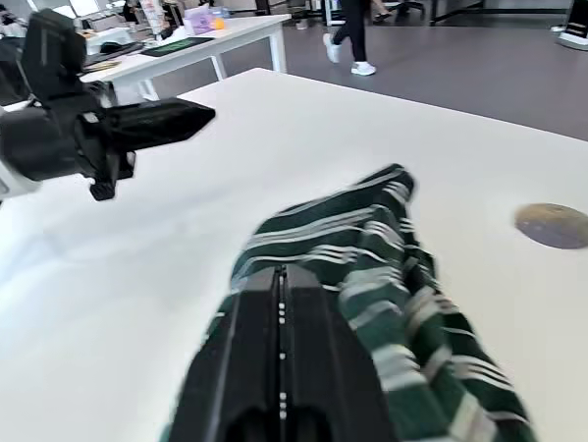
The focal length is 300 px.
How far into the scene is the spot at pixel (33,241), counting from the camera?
0.338 m
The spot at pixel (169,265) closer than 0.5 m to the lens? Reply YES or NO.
YES
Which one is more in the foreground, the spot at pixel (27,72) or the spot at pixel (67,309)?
The spot at pixel (27,72)
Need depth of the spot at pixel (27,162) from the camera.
0.234 m
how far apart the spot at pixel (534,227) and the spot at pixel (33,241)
0.496 m
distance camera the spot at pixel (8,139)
0.225 m
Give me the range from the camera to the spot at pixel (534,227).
0.233 m
